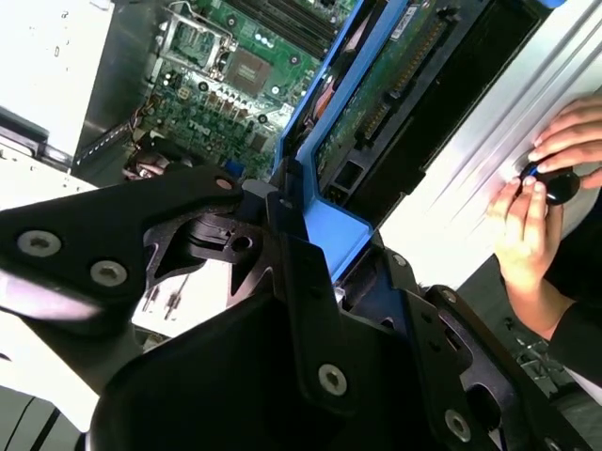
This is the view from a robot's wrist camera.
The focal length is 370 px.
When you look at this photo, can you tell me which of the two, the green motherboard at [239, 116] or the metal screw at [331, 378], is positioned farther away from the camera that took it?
The green motherboard
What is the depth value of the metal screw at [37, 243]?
2.6 in
